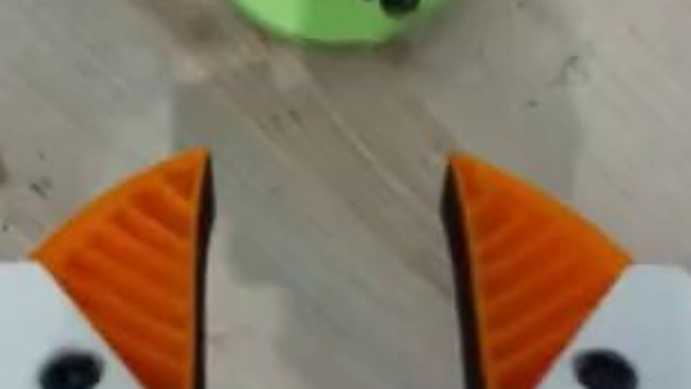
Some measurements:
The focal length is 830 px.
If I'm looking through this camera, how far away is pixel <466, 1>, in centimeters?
Roughly 27.3 cm
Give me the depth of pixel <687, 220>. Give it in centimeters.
Roughly 30.8 cm
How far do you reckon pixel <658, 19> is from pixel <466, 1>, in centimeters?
Roughly 6.5 cm
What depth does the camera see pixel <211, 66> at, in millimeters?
Roughly 277 mm
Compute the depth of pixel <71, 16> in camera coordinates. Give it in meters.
Roughly 0.269 m
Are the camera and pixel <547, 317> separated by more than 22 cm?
No
